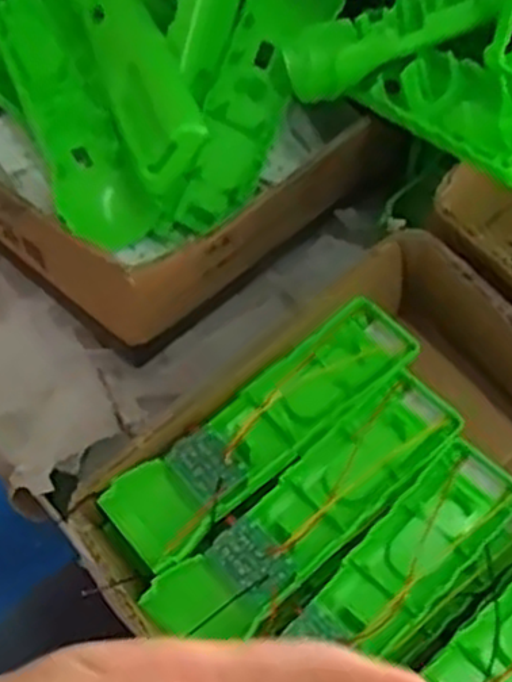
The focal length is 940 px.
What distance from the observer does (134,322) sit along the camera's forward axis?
1.585ft

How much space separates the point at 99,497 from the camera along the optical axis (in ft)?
1.426

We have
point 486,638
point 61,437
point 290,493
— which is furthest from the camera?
point 61,437

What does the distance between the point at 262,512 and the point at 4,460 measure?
0.158 meters

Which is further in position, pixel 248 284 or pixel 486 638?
pixel 248 284

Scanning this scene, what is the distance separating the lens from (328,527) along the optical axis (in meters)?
0.417

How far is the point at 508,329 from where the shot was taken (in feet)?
1.424

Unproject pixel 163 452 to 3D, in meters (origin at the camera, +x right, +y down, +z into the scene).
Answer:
(-0.044, 0.054, 0.442)

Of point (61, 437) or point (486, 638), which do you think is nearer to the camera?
point (486, 638)

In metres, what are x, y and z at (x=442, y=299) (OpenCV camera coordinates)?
(0.085, -0.016, 0.454)

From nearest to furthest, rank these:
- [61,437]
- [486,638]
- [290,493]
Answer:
[486,638]
[290,493]
[61,437]

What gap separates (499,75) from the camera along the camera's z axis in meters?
0.466

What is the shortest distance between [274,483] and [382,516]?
5.1 centimetres

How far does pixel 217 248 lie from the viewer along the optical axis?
47.8cm

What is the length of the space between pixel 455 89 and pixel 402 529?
0.710 feet

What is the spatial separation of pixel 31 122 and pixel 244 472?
216 mm

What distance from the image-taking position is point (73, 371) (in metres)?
0.527

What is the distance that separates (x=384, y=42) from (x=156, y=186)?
0.407ft

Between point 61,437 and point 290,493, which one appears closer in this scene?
point 290,493

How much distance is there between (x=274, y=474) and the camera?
43.1cm

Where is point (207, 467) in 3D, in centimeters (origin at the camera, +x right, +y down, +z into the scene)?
(-2.2, 5.9, 43.3)

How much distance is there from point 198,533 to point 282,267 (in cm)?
19.0

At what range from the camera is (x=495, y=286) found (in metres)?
0.440
